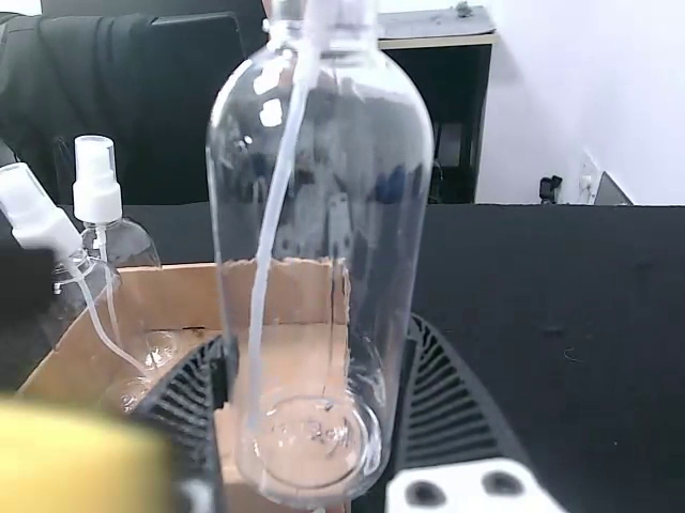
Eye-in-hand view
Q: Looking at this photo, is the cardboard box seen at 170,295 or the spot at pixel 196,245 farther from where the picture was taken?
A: I'd go with the spot at pixel 196,245.
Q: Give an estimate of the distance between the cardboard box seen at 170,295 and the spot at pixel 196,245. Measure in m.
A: I'd say 0.112 m.
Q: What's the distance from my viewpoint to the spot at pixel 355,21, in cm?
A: 8.4 cm from the camera.
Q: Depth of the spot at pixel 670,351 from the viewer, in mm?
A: It's 281 mm away.
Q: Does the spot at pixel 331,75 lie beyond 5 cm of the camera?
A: Yes
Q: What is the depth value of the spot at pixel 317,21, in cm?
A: Approximately 8.4 cm.
